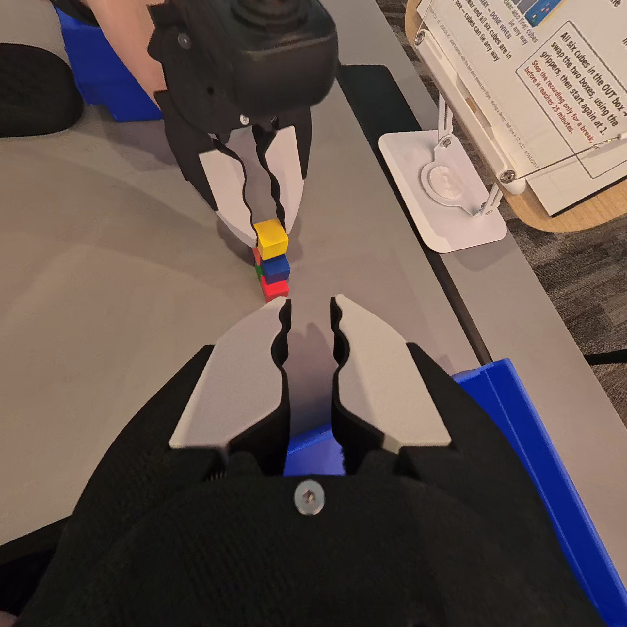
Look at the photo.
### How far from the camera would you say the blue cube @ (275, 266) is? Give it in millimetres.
272

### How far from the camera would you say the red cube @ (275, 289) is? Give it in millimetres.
291

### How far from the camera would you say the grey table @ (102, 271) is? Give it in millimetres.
283

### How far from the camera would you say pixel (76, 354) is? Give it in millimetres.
255

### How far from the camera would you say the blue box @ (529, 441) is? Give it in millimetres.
235

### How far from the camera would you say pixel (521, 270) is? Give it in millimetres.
414

